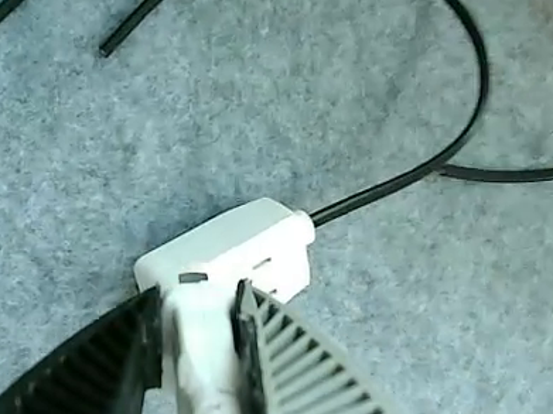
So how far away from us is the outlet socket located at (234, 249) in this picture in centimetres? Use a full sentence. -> The range from the camera to the outlet socket located at (234, 249) is 18.0 cm.
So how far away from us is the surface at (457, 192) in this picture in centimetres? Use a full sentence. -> The range from the camera to the surface at (457, 192) is 26.0 cm.
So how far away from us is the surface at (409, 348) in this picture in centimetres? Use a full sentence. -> The range from the camera to the surface at (409, 348) is 25.3 cm.
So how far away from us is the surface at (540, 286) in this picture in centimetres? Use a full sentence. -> The range from the camera to the surface at (540, 286) is 29.6 cm.
